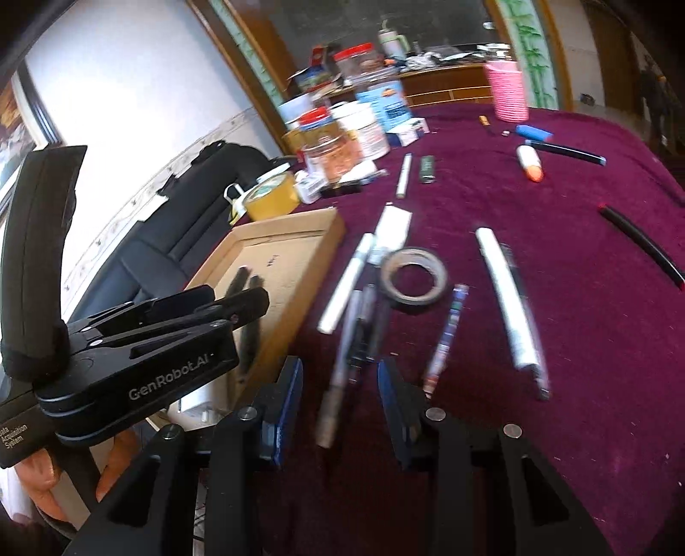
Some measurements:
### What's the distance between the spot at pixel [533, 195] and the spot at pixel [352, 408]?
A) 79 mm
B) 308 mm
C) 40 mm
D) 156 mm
B)

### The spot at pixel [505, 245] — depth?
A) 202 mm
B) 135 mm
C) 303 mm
A)

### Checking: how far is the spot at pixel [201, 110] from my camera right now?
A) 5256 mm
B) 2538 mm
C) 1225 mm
C)

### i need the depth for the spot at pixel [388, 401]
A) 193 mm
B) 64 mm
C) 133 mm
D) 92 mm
D)

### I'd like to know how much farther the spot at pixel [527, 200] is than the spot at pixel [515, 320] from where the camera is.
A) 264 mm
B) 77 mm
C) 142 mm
B)

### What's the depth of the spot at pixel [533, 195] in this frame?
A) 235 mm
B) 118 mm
A)

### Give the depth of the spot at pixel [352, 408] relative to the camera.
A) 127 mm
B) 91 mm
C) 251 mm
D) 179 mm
D)

